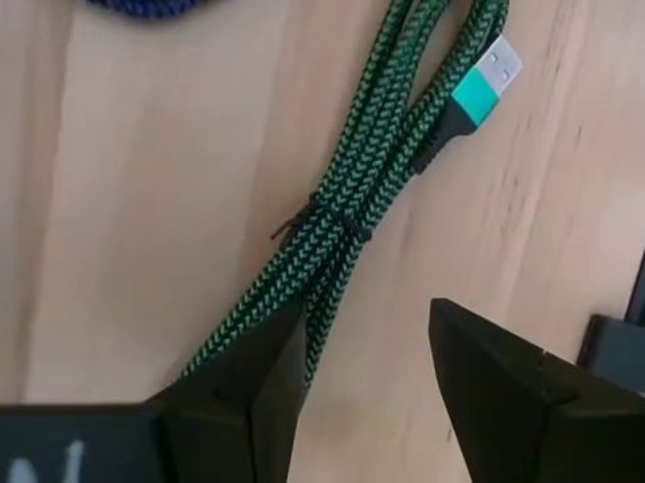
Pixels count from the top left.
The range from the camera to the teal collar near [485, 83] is 5 inches.
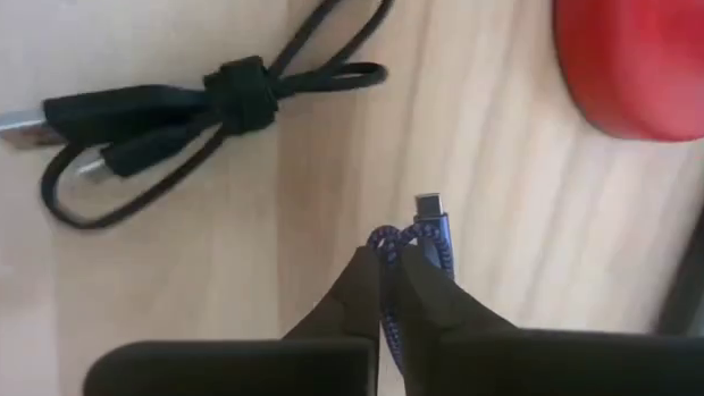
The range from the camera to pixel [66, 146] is 4 inches.
